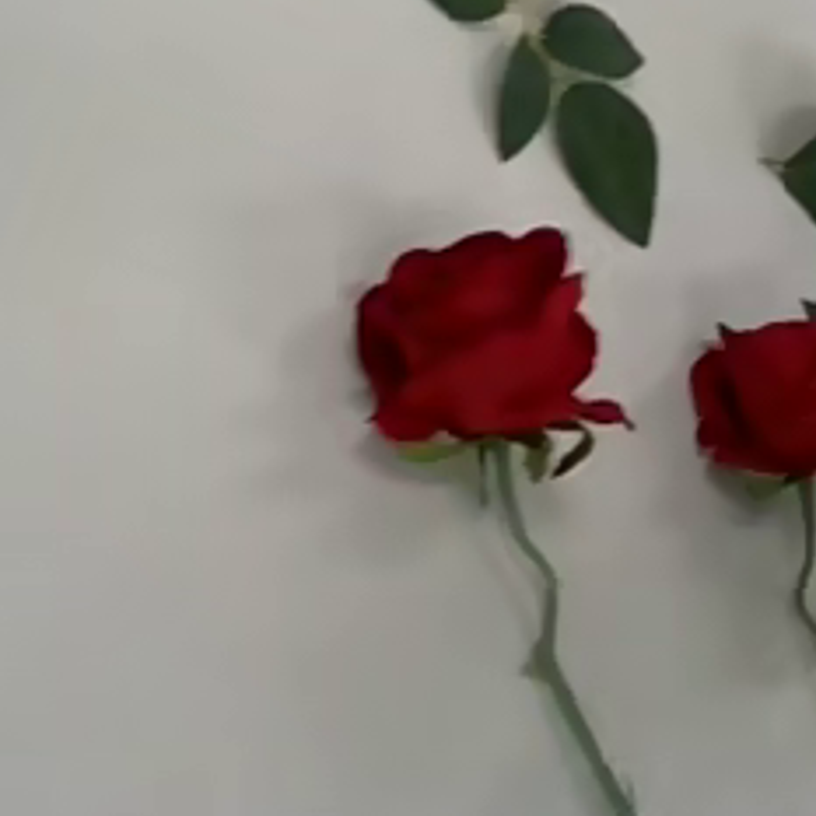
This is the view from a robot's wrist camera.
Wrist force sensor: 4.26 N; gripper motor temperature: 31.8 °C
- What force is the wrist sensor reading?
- 4.26 N
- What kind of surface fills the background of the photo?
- It is a plain, pale grey or off-white surface.
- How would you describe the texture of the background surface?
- It looks smooth and plain, with only soft shadows on it.
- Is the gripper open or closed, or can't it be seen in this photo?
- It can't be seen
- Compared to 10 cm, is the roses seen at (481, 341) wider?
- No
